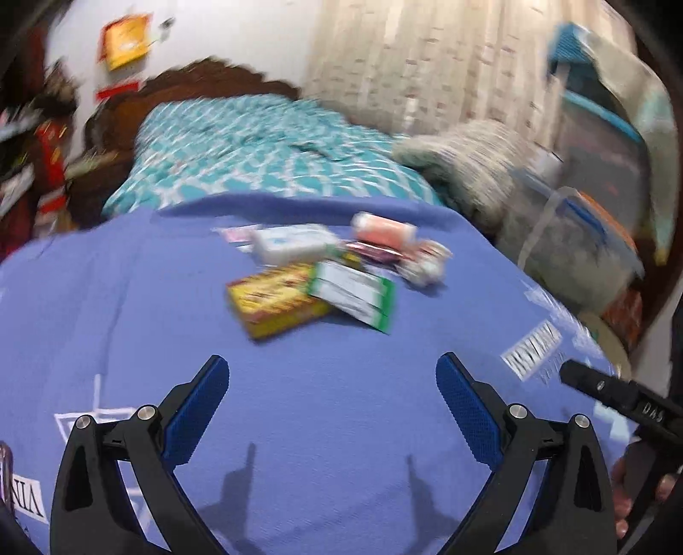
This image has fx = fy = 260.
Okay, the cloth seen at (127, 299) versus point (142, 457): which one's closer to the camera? point (142, 457)
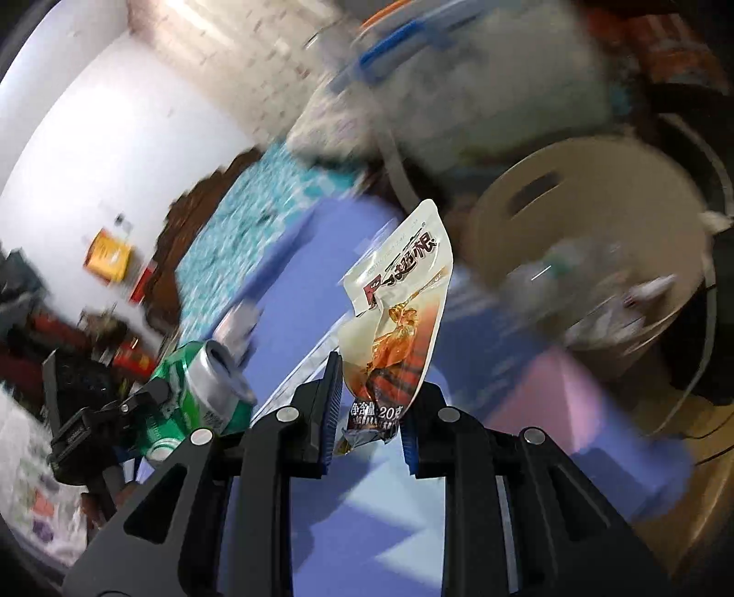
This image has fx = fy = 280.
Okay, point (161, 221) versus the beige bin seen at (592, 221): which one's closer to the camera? the beige bin seen at (592, 221)
